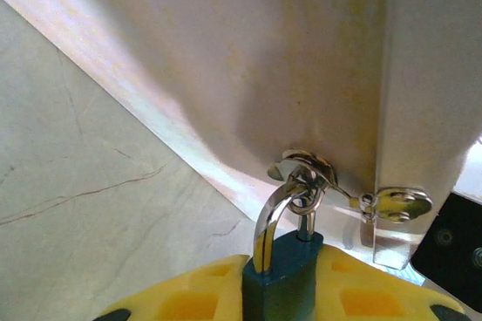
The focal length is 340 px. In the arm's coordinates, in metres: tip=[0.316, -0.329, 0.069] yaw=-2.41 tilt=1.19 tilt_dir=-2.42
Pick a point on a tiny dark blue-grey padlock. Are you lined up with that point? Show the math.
Tiny dark blue-grey padlock: at (277, 276)
Where the gripper would land if it went straight down: (134, 226)
Error right in the image ≈ -0.010 m (as if seen from straight overhead; perspective puts the point's pixel right of the landing spot)
Error up in the image ≈ 0.011 m (as if seen from straight overhead; perspective puts the point's pixel below the landing spot)
Image right, in the arm's axes = (cos(yaw), sin(yaw)) = (cos(-2.41), sin(-2.41)) = (-0.744, -0.668)
Image up, in the arm's axes = (-sin(yaw), cos(yaw)) = (0.668, -0.744)
Move = error right × image right + error up × image up = -0.010 × (-0.744, -0.668) + 0.011 × (0.668, -0.744) = (0.015, -0.002) m
Goal = tip + move = (0.316, -0.329) + (0.015, -0.002) = (0.331, -0.331) m
Distance to move = √(0.015² + (-0.002)²) = 0.015 m
Lined up (within 0.02 m)? 0.015 < 0.02, so yes
